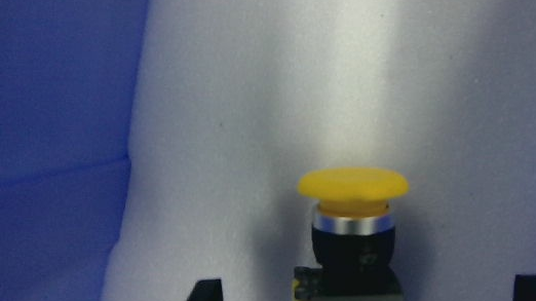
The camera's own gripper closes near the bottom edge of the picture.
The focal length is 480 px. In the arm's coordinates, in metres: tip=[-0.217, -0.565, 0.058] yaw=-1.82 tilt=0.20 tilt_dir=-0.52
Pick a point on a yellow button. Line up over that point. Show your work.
Yellow button: at (356, 193)
Where the gripper would land: (365, 289)
Error right in the picture ≈ -0.002 m
Error up in the picture ≈ 0.031 m
Picture right, in the arm's axes = (cos(yaw), sin(yaw)) = (cos(-1.82), sin(-1.82)) = (-0.247, -0.969)
Picture up, in the arm's axes = (-sin(yaw), cos(yaw)) = (0.969, -0.247)
Move = error right * picture right + error up * picture up = -0.002 * (-0.247, -0.969) + 0.031 * (0.969, -0.247) = (0.031, -0.006) m
New position = tip + move = (-0.217, -0.565) + (0.031, -0.006) = (-0.186, -0.571) m
Length of the move = sqrt(0.031^2 + (-0.006)^2) = 0.032 m
Lined up to begin with (within 0.02 m)? 0.032 >= 0.02, so no
